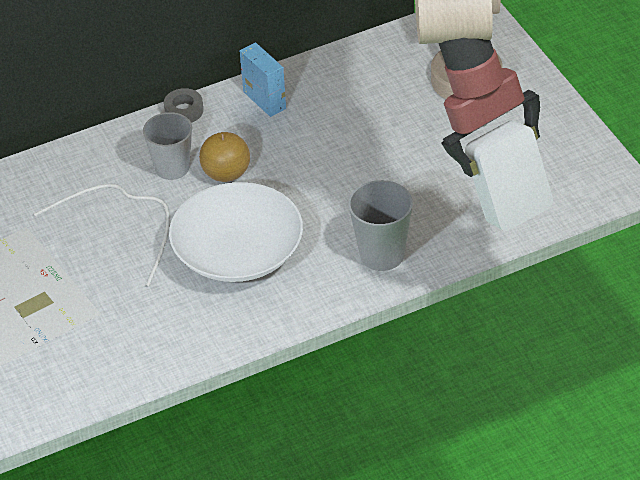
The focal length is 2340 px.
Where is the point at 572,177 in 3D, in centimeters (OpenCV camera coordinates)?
(36.3, -9.0, 335.9)

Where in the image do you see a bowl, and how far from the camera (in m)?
[236, 231], 3.305 m

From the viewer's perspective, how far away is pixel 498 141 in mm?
2924

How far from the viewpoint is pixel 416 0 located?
112.57 inches

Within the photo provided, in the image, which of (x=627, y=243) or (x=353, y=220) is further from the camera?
(x=627, y=243)

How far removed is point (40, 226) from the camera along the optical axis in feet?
10.94

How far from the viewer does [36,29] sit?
12.060 ft

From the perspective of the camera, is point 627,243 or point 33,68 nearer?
point 33,68

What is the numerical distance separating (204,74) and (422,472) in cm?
75.5

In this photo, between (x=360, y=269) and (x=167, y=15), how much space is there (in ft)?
2.40

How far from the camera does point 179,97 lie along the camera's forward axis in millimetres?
3492

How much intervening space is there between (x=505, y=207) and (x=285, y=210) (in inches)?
17.20

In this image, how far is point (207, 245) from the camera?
328.8cm

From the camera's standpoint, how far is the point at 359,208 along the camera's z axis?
3232 mm

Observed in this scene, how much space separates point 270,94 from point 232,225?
0.785 feet

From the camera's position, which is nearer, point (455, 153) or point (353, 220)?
point (455, 153)

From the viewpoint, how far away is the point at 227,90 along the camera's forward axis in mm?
3519

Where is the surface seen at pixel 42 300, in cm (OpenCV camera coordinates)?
(-38.4, 8.4, 323.3)
